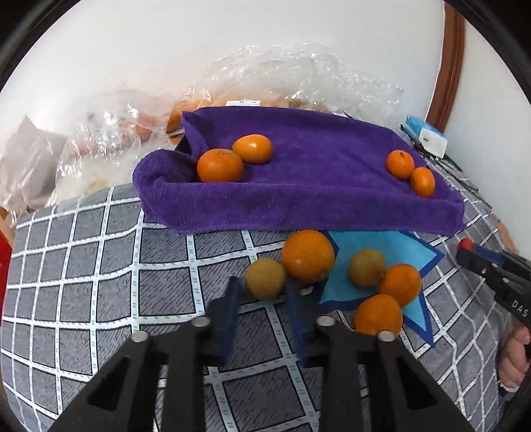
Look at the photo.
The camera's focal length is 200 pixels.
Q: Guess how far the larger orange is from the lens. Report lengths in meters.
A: Looks like 0.116m.
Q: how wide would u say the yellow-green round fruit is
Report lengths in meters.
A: I'd say 0.024m.
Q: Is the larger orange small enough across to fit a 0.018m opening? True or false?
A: false
